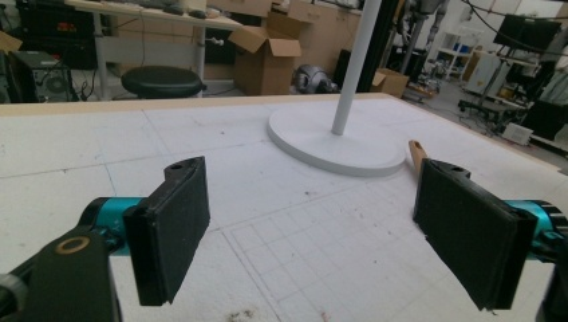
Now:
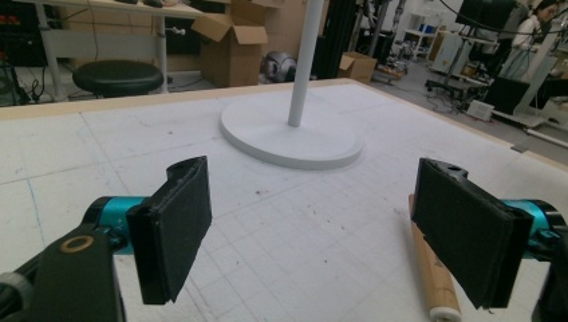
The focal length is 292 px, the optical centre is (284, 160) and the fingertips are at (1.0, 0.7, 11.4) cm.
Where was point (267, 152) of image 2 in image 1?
[314, 156]
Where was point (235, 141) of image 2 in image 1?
[283, 145]
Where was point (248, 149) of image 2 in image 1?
[296, 153]
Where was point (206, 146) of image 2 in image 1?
[256, 148]
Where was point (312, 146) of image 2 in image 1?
[356, 154]
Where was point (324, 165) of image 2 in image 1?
[368, 173]
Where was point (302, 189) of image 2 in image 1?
[348, 194]
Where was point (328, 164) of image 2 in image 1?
[372, 172]
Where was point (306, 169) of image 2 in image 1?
[351, 175]
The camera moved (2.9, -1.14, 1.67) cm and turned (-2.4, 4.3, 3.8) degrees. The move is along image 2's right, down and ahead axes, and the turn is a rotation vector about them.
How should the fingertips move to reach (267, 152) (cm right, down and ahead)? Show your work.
In image 1: (314, 156)
Lens distortion: small
Corrected for the turn = (314, 156) rotated by (2.4, -4.3, -3.8) degrees = (291, 143)
Parallax in x = 291 − 267 = 24 px
Pixels from centre = 291 − 284 = 7 px
Depth = (focal length × move right − pixels from centre × move ahead) / parallax = (292 × 2.9 − 7 × 1.67) / 24 = (846.8 − 11.69) / 24 = 835.11 / 24 = 34.8 cm
Right of the camera = (x − centre x) × depth / focal length = (267 − 284) × 34.8 / 292 = -2.0 cm
Down from the camera = (y − centre y) × depth / focal length = (152 − 160) × 34.8 / 292 = -1.0 cm
Offset = (right, down, depth) − fingertips = (-2.0, -1.0, 34.8) − (1.0, 0.7, 11.4) = (-3.0, -1.7, 23.4) cm
Between the fingers? no
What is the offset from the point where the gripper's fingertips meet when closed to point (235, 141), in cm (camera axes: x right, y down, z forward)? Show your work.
In image 1: (283, 145)
Lens distortion: small
Corrected for the turn = (283, 145) rotated by (2.4, -4.3, -3.8) degrees = (260, 133)
Parallax in x = 260 − 235 = 25 px
Pixels from centre = 260 − 284 = -24 px
Depth = (focal length × move right − pixels from centre × move ahead) / parallax = (292 × 2.9 − (-24) × 1.67) / 25 = (846.8 − (-40.08)) / 25 = 886.88 / 25 = 35.5 cm
Right of the camera = (x − centre x) × depth / focal length = (235 − 284) × 35.5 / 292 = -6.0 cm
Down from the camera = (y − centre y) × depth / focal length = (141 − 160) × 35.5 / 292 = -2.3 cm
Offset = (right, down, depth) − fingertips = (-6.0, -2.3, 35.5) − (1.0, 0.7, 11.4) = (-7.0, -3.0, 24.1) cm
Between the fingers? no
